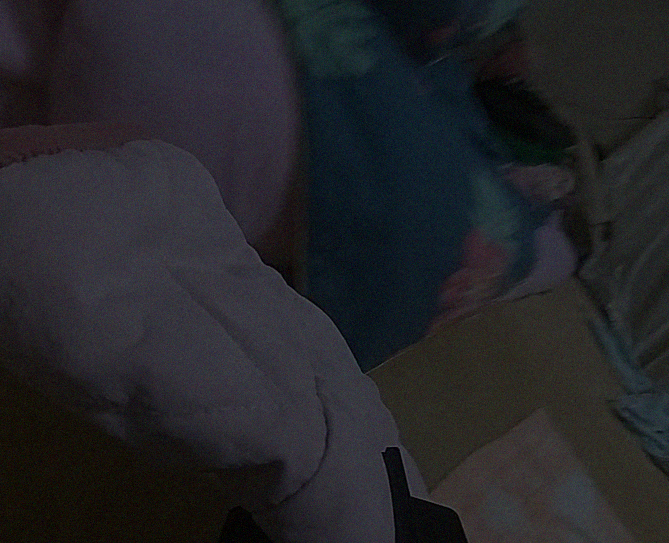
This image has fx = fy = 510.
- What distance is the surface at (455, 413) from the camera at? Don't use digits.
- Four hundred ninety-eight millimetres
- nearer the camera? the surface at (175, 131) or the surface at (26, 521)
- The surface at (26, 521)
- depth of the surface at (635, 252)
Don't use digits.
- Two thousand three hundred twelve millimetres
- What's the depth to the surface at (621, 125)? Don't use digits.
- Two thousand three hundred forty-nine millimetres
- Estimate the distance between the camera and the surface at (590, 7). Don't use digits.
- Two thousand three hundred sixty-eight millimetres
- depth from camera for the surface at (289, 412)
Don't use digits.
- Sixty-four millimetres
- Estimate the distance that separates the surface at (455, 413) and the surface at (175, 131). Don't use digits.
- Three hundred eighty-two millimetres
